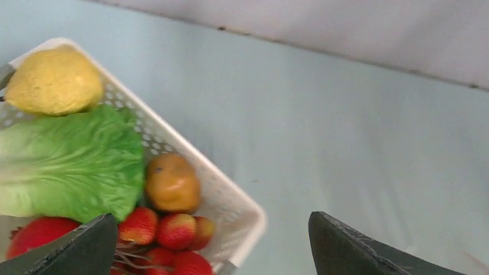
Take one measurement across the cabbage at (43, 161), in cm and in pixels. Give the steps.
True span ≈ 9.0 cm
Endpoints: (41, 117), (47, 215)
Span in the image = √((47 − 41)² + (215 − 117)²) = 98 px
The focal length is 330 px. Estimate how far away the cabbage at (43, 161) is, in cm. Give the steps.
Distance from the camera = focal length × true span ÷ span in the image = 330 × 9.0 ÷ 98 = 30.3 cm
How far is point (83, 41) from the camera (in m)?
0.45
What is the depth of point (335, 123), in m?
0.53
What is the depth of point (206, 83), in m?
0.48
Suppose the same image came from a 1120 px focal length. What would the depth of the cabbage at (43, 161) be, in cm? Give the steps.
Distance from the camera = focal length × true span ÷ span in the image = 1120 × 9.0 ÷ 98 = 102.9 cm
